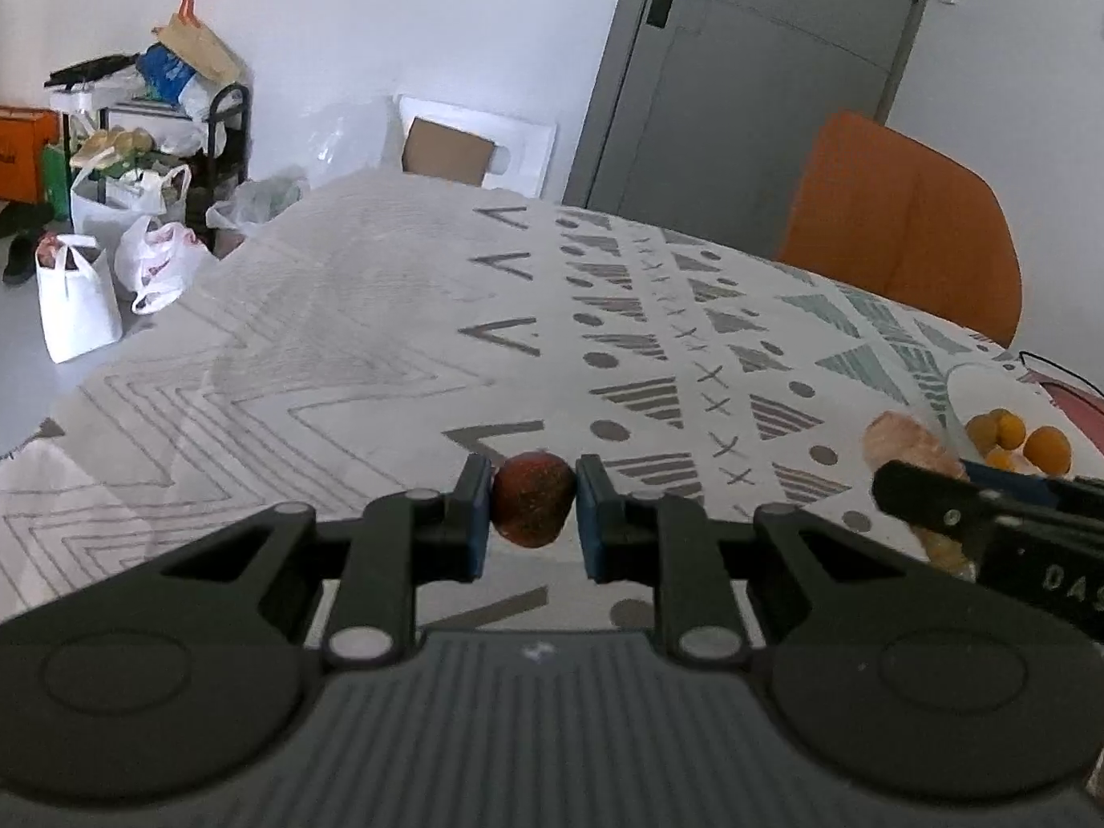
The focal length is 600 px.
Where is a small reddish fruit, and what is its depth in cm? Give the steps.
Pixel: (533, 498)
Endpoints: (521, 546), (542, 451)
Size in pixels = sqrt((542 - 521)^2 + (546 - 451)^2) = 97 px
Actual size: about 2.3 cm
Depth = focal length * actual size / size in pixels = 600 * 2.3 / 97 = 14.2 cm
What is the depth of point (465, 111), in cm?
161.2
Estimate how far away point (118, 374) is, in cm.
21.8
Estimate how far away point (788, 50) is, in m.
1.482
